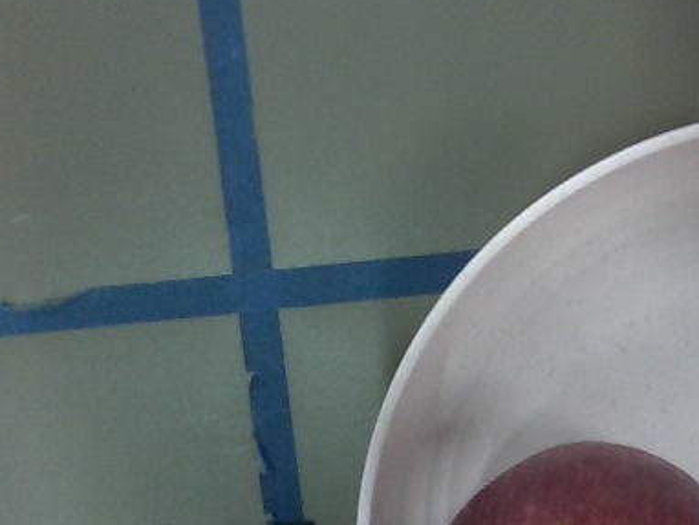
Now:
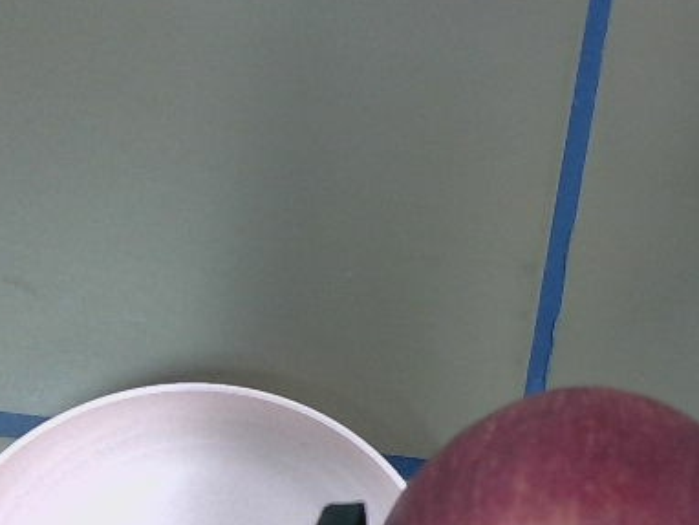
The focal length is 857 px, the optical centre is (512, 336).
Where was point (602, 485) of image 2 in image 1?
moved
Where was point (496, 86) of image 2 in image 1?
out of view
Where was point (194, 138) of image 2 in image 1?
out of view
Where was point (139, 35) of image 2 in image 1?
out of view
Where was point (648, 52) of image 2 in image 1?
out of view
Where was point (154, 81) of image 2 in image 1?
out of view
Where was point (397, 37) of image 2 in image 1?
out of view
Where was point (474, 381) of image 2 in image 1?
out of view
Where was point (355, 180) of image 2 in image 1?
out of view
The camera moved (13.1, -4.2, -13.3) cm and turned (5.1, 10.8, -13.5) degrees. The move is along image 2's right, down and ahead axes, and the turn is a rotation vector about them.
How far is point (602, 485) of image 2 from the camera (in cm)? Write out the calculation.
In image 1: it moved, so can't triangulate
Depth by eye ≈ 12.5 cm
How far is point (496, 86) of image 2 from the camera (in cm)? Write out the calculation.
In image 1: out of view, so can't triangulate
Depth by eye ≈ 35.8 cm
